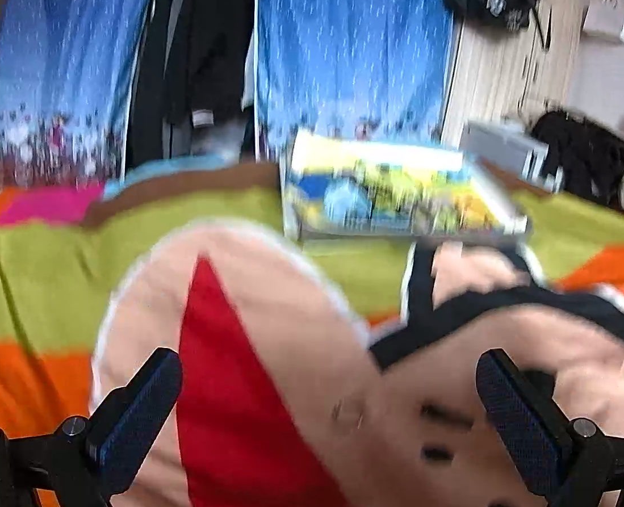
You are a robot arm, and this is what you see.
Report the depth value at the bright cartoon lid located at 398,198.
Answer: 49.6 cm
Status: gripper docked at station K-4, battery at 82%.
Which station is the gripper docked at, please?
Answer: Station K-4
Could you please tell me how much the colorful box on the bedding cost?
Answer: Sorry, the photo can't show its price.
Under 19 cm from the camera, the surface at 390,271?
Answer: no
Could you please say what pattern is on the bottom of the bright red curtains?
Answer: The curtains are blue, not red.
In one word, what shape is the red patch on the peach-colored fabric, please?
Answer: Triangle
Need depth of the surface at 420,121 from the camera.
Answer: 105.6 cm
